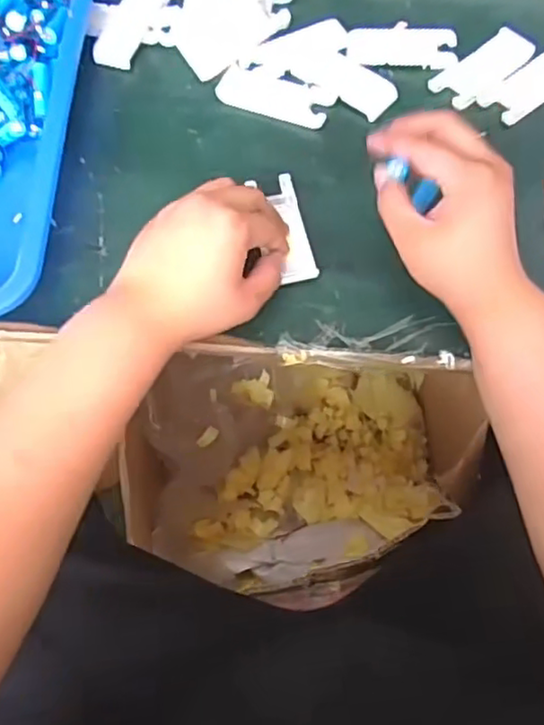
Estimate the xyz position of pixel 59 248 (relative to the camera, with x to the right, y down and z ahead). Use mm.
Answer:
(-170, -91, 524)

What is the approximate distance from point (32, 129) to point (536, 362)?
437mm

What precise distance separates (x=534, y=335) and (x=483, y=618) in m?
0.299

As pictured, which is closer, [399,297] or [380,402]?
[399,297]

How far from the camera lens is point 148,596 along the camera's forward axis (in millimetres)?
568

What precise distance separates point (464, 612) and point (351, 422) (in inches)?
15.57

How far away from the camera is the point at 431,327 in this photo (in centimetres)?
48.4

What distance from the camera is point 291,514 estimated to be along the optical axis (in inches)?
33.87

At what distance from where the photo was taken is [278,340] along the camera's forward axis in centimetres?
48.4

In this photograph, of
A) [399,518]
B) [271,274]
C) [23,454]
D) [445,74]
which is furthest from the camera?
[399,518]

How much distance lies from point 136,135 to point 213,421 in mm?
357

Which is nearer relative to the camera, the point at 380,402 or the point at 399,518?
the point at 399,518

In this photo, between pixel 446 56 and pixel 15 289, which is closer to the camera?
pixel 15 289

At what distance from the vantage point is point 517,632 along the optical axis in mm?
553

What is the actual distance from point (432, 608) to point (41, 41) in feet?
2.028

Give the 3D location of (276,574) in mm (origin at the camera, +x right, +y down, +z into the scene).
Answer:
(6, 289, 853)

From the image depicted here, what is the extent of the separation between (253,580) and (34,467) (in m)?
0.572

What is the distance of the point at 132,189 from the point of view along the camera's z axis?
560 mm

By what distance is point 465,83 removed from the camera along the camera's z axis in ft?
1.925

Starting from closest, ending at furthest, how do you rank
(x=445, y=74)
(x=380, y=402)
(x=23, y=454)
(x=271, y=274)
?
(x=23, y=454), (x=271, y=274), (x=445, y=74), (x=380, y=402)

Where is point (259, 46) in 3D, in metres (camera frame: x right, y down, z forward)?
(-0.011, -0.293, 0.611)

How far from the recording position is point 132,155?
0.577 meters

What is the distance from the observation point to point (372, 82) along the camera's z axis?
23.25 inches
